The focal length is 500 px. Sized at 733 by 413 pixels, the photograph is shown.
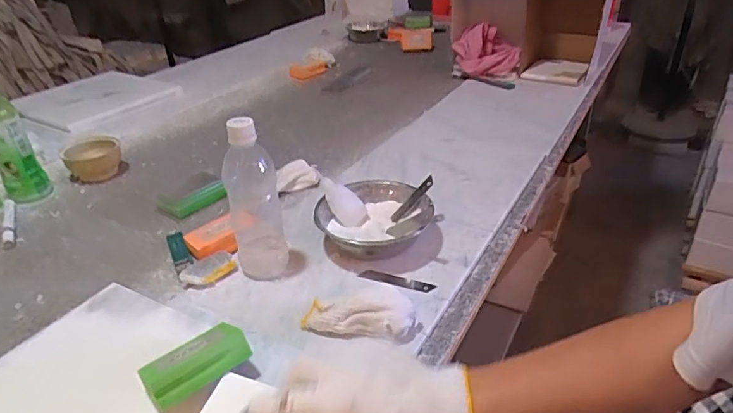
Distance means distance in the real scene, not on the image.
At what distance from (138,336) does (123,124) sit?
70.4cm

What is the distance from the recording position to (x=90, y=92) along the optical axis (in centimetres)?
123.6

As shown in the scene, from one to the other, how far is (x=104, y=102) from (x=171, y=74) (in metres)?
0.217

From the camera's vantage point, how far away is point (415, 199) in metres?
0.718

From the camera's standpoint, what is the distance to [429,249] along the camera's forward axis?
690mm

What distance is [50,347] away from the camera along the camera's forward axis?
1.794ft

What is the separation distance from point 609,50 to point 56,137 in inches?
61.89

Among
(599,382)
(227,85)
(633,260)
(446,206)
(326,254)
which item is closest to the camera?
(599,382)

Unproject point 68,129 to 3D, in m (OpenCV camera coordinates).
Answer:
(-0.641, -0.165, 1.097)

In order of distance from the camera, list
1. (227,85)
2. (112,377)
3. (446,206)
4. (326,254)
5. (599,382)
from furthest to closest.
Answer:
1. (227,85)
2. (446,206)
3. (326,254)
4. (112,377)
5. (599,382)

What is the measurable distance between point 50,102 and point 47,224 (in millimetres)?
532

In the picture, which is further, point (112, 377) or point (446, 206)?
point (446, 206)

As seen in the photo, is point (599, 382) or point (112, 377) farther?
point (112, 377)

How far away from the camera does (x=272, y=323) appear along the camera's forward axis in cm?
57.4

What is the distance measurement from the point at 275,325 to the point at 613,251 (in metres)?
1.836

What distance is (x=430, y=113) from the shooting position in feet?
3.700

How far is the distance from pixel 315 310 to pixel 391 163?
38.6cm

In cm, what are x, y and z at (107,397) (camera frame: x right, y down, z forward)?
(-25.5, 18.8, 49.7)

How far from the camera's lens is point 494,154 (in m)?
0.914

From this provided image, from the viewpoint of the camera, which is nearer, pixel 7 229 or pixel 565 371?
pixel 565 371

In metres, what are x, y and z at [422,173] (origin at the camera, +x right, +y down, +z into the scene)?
(0.100, -0.058, 0.882)

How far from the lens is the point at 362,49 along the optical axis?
1.575m

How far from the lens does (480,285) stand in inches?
25.02
